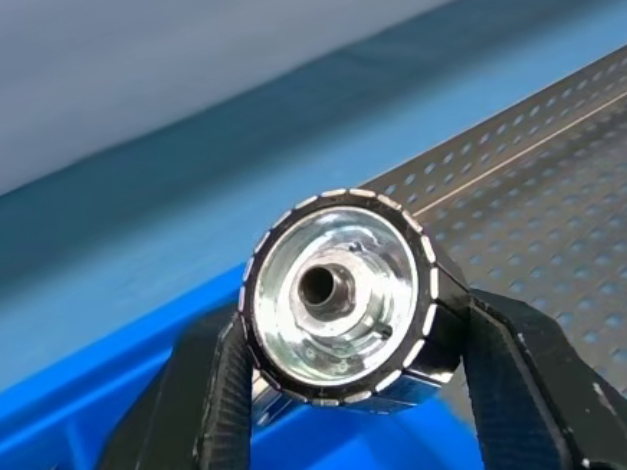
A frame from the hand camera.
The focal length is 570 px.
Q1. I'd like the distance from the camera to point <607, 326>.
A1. Around 10.9in.

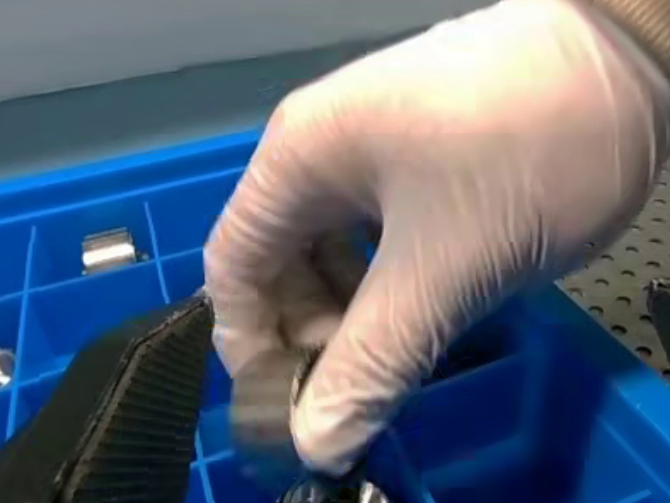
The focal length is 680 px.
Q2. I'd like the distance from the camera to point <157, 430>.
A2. Around 3.3in.

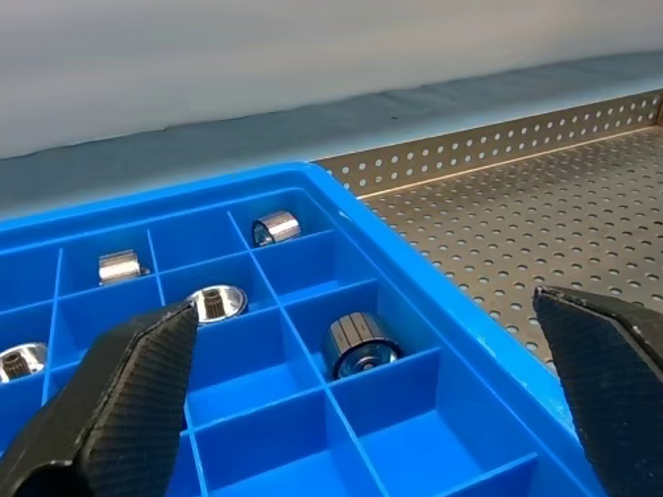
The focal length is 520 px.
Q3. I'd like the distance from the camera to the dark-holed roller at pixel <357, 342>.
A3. Around 9.4in.

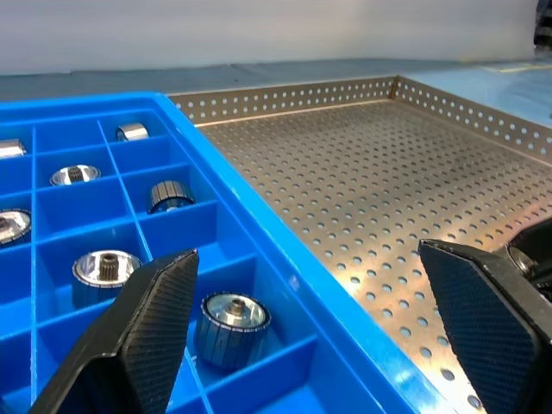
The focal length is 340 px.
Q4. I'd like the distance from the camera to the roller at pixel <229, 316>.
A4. Around 6.9in.

